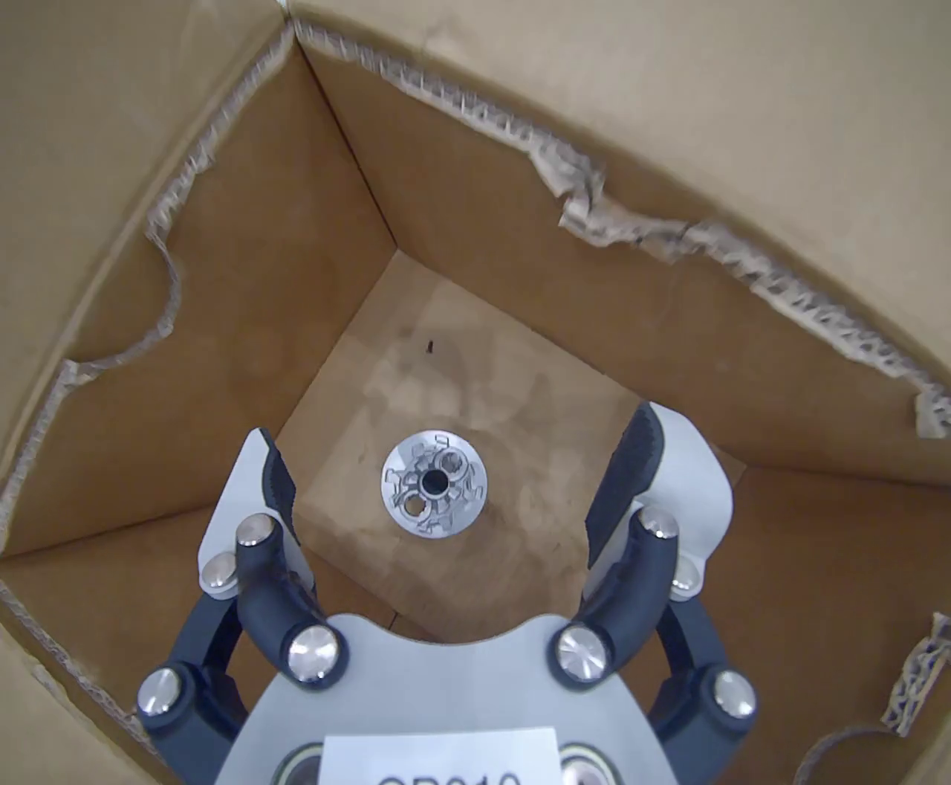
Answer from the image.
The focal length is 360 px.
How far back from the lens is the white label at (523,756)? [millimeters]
It's roughly 47 millimeters from the lens.
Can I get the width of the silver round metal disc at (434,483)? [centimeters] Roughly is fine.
Around 7 centimeters across.
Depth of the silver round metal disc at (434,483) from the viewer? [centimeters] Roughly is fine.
It's 23 centimeters away.
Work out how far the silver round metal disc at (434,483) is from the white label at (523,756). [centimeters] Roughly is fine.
Estimated: 19 centimeters.
